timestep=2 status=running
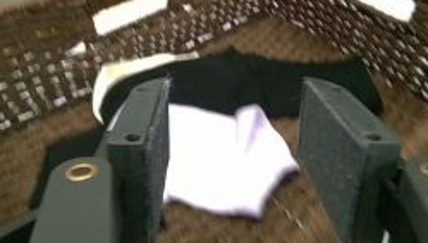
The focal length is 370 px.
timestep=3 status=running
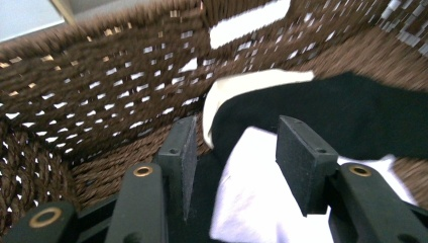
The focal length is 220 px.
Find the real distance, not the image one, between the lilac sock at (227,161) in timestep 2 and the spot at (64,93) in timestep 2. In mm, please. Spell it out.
one hundred sixty-five millimetres
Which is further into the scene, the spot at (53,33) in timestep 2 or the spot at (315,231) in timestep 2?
the spot at (53,33) in timestep 2
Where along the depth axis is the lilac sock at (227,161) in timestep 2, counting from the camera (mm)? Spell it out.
three hundred two millimetres
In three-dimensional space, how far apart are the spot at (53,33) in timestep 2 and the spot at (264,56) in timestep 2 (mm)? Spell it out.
two hundred fourteen millimetres
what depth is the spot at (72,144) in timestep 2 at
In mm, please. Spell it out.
three hundred four millimetres
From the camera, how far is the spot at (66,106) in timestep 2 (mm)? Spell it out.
three hundred forty-nine millimetres
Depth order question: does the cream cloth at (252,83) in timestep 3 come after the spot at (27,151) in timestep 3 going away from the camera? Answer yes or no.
yes
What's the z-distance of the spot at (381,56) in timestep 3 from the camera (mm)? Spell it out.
two hundred forty millimetres
